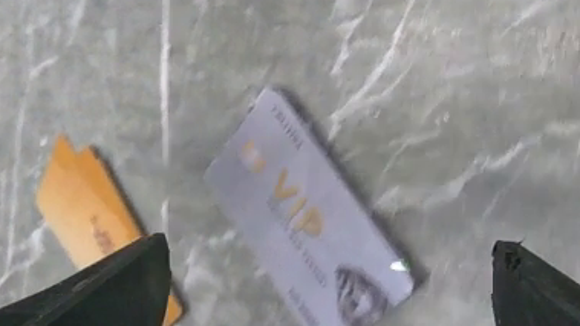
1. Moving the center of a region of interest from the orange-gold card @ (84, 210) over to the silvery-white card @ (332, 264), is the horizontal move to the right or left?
right
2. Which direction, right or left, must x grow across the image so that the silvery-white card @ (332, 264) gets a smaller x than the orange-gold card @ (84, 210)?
left
